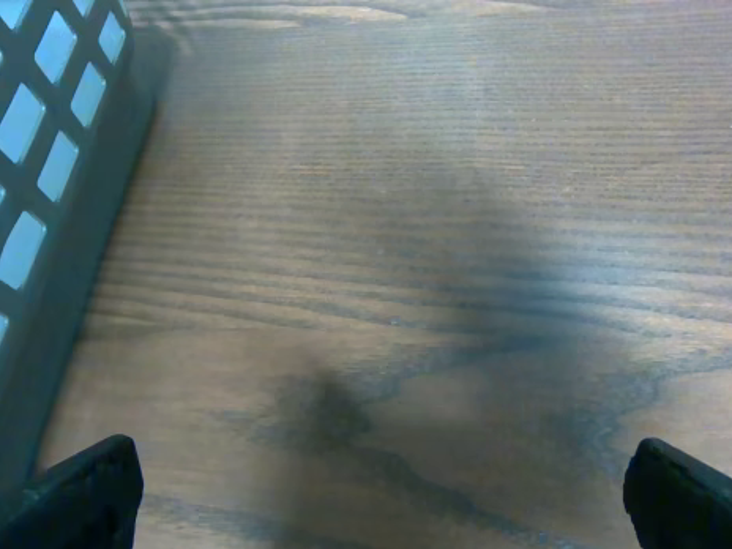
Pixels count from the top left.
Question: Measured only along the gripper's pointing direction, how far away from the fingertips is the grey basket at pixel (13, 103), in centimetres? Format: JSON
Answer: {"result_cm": 10}

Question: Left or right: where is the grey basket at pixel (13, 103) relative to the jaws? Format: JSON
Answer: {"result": "left"}

